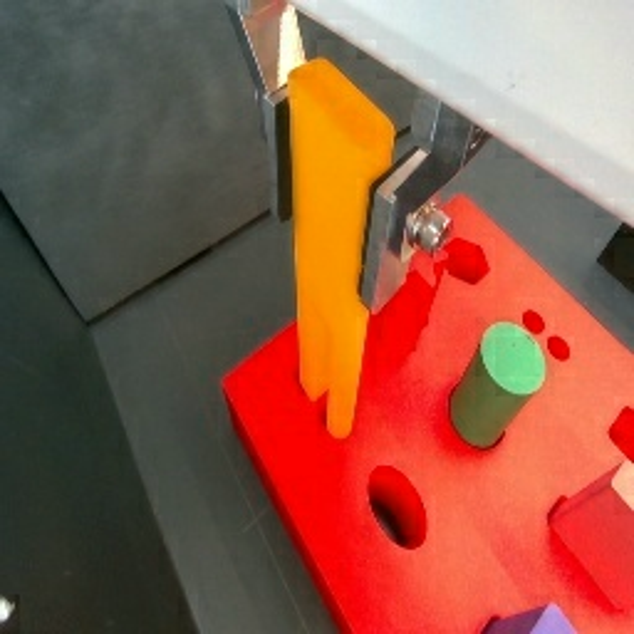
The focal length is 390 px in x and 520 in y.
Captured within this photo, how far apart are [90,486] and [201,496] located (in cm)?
7.2

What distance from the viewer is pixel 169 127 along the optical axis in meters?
0.33

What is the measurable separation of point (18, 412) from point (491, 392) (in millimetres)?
236

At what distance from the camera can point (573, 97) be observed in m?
0.06

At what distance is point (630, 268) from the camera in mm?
342

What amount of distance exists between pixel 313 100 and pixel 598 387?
24.1 centimetres

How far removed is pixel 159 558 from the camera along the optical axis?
23.3 centimetres

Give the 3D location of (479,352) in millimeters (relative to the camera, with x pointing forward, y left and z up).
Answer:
(199, -87, -13)

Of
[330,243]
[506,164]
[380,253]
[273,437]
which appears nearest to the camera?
[380,253]

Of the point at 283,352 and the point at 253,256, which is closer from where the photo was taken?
the point at 283,352

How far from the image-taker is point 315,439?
228mm

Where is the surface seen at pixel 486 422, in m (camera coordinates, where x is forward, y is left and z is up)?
(0.210, -0.096, -0.042)

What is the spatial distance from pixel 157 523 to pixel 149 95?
0.814 ft

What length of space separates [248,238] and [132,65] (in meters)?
0.14

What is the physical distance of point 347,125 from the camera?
108 mm

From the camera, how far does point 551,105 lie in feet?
0.21

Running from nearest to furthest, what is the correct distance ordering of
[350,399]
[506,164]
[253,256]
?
1. [350,399]
2. [253,256]
3. [506,164]

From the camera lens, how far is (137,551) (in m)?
0.22

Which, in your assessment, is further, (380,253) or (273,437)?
(273,437)

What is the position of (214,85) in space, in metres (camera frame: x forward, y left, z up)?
(0.337, 0.083, 0.154)

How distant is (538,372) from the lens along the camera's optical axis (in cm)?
19.2

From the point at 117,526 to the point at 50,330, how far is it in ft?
0.37
